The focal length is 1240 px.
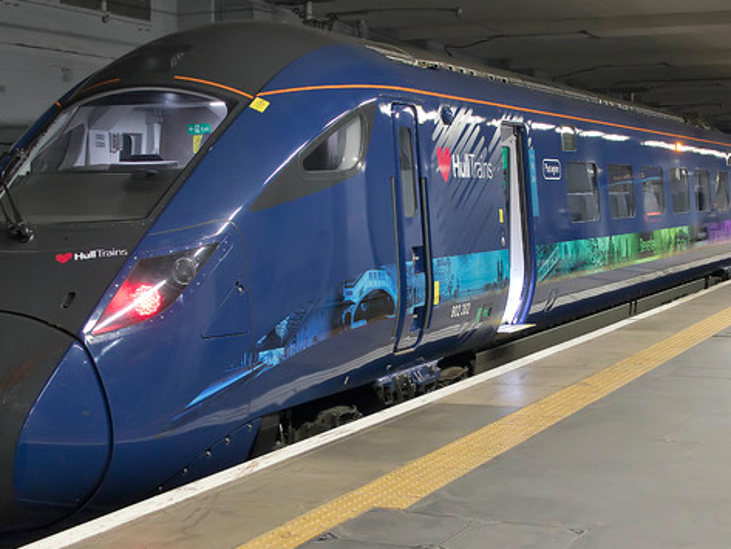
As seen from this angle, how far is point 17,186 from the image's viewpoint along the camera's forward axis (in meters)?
7.05

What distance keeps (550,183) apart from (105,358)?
6.31 m

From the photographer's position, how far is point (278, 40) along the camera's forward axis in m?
7.56

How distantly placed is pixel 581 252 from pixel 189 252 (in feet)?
21.4

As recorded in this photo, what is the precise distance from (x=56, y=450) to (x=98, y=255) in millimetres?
995

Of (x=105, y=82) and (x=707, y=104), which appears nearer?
(x=105, y=82)

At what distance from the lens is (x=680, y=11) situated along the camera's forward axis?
18.8 meters

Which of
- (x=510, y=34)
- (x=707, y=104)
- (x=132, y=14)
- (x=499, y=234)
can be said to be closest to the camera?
(x=499, y=234)

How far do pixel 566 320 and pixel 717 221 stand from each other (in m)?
6.60

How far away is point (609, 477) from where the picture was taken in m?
5.77

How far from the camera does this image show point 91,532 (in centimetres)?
485

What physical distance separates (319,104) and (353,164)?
1.45 feet

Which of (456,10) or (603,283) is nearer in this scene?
(603,283)

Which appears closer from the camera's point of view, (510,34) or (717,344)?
(717,344)

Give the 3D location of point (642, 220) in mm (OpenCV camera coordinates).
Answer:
(3234, -631, 14431)

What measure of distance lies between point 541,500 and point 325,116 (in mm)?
2941

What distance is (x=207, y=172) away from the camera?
6.54m

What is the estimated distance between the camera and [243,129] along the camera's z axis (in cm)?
683

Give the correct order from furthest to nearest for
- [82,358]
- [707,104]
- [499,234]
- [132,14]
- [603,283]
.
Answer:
[707,104] > [132,14] > [603,283] > [499,234] > [82,358]

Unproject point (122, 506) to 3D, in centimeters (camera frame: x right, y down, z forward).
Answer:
(-119, 114, 606)

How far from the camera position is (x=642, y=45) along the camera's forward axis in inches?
880

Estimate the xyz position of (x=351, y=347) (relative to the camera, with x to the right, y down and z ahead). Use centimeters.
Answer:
(-8, 44, 739)

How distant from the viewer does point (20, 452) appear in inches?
216
